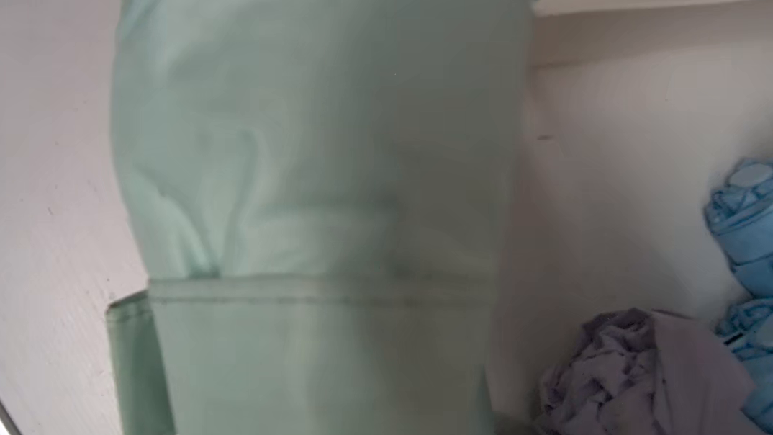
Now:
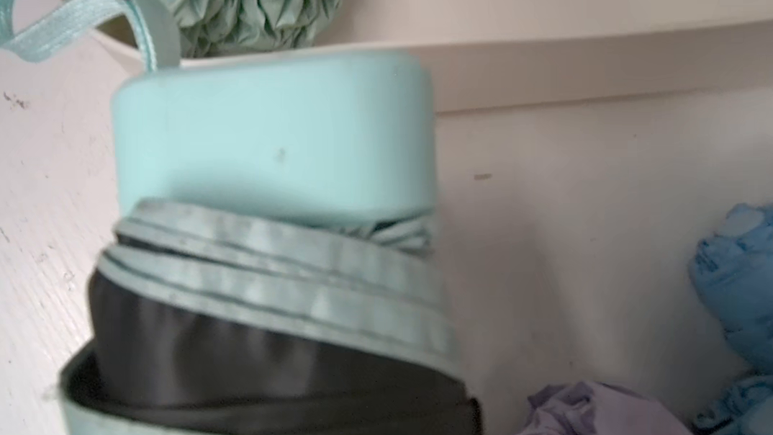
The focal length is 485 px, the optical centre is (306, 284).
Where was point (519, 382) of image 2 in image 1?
[573, 312]
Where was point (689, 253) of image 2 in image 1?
[705, 201]
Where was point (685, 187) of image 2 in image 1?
[705, 144]
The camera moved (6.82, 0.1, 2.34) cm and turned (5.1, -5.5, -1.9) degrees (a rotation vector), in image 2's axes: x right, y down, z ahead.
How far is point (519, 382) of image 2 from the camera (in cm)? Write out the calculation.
In image 1: (573, 312)
Lens distortion: small
Without the rotation = (573, 312) rotated by (-5.1, 5.5, 1.9) degrees = (639, 369)
Disparity in x = 639 - 519 = 120 px
Pixels from centre = 639 - 306 = 333 px
Depth = (focal length * move right - pixels from centre * move ahead) / disparity = (485 * 6.82 - 333 * 2.34) / 120 = (3307.7 - 779.22) / 120 = 2528.48 / 120 = 21.1 cm
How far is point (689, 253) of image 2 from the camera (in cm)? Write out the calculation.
In image 1: (705, 201)
Lens distortion: small
Without the rotation = (705, 201) rotated by (-5.1, 5.5, 1.9) degrees = (787, 255)
Disparity in x = 787 - 689 = 98 px
Pixels from centre = 787 - 306 = 481 px
Depth = (focal length * move right - pixels from centre * move ahead) / disparity = (485 * 6.82 - 481 * 2.34) / 98 = (3307.7 - 1125.54) / 98 = 2182.16 / 98 = 22.3 cm
